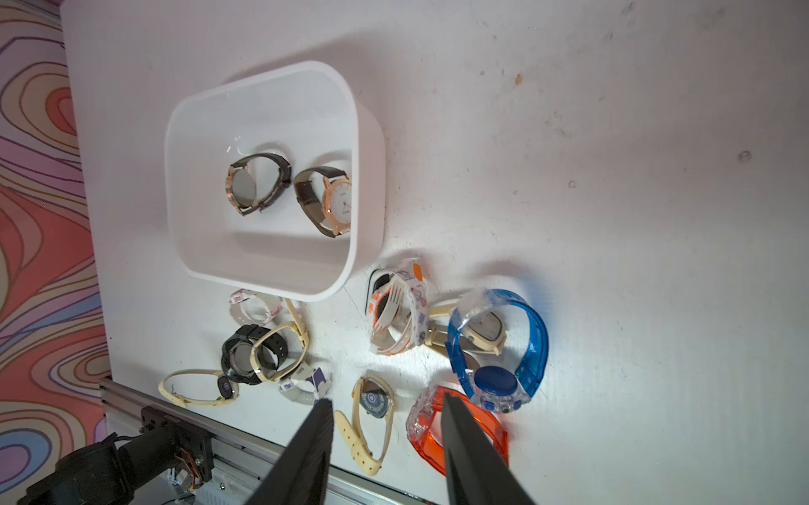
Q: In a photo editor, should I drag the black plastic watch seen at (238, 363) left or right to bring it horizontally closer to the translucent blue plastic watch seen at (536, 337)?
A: right
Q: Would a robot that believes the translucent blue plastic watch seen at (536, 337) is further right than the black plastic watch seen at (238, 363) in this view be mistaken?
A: no
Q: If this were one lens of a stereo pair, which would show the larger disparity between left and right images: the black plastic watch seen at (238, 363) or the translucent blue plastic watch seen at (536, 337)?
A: the translucent blue plastic watch
